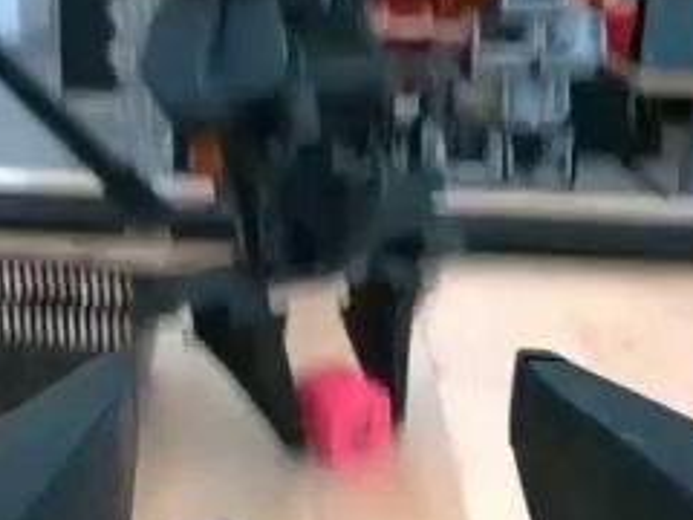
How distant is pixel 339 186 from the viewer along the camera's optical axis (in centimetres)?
42.9

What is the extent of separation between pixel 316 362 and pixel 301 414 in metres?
0.092

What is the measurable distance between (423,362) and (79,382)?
47.5 centimetres

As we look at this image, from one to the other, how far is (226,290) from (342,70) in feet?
0.380

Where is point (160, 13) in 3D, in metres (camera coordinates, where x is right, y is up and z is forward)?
(-0.084, 0.110, 0.407)

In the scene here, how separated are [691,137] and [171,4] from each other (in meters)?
2.442

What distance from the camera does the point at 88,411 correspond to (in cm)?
8.4

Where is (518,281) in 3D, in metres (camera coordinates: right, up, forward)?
(0.121, -0.015, 0.694)

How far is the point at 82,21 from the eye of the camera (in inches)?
179.52

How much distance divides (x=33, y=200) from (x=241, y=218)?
1.198 feet

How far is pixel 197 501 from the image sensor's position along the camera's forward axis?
0.412 meters

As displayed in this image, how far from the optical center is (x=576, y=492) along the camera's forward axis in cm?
9.2

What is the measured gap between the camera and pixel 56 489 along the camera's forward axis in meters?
0.071

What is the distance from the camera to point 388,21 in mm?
2290

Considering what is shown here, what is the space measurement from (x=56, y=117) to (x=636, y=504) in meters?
0.672

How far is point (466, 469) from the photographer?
45.7 centimetres

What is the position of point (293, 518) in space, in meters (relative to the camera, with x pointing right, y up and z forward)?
(-0.024, -0.112, 0.408)

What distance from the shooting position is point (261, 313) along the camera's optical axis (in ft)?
1.409
